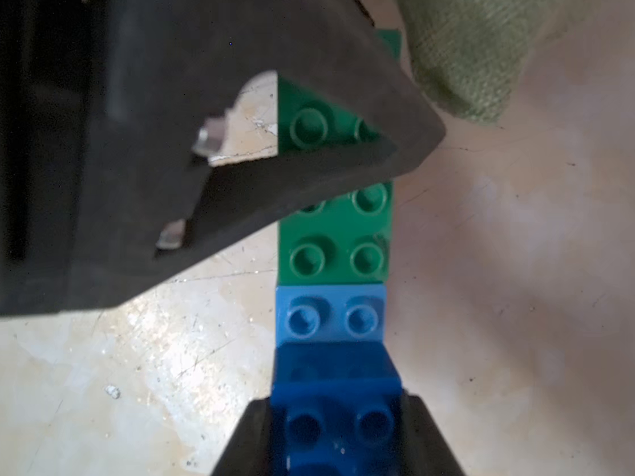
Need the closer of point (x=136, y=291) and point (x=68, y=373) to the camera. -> point (x=136, y=291)
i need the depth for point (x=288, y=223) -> 4.2 in
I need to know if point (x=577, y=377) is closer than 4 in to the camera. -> no
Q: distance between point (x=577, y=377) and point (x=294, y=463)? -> 6.3 in
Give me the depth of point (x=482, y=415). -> 7.4 in
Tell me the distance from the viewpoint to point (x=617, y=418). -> 7.2 in
